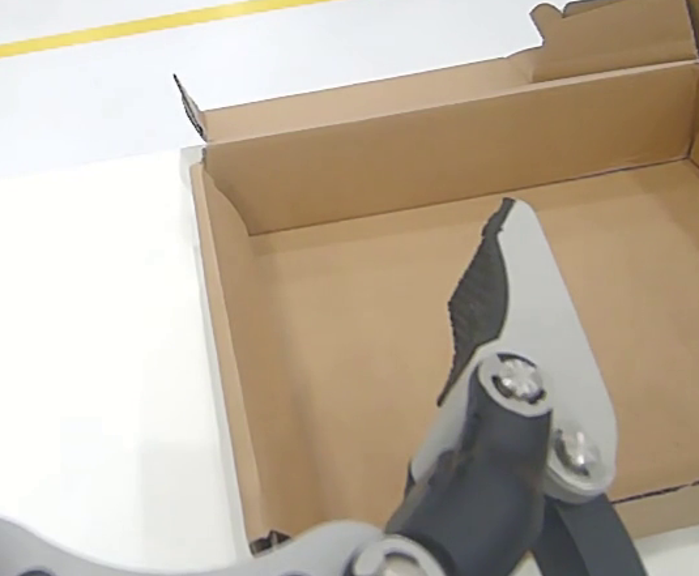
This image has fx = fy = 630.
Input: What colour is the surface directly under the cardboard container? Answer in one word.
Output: White
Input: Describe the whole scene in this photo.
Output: A grey and black robot gripper reaches over an open, shallow cardboard box that looks empty. The box rests on a plain white surface. A yellow stripe crosses the pale area in the background.
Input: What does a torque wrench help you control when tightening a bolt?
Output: How tightly it is turned
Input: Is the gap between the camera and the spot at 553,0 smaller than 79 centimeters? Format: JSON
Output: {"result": false}
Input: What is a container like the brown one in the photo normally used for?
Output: Packing, storing or shipping things
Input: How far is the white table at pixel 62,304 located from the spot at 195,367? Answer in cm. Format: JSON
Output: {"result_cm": 9.9}
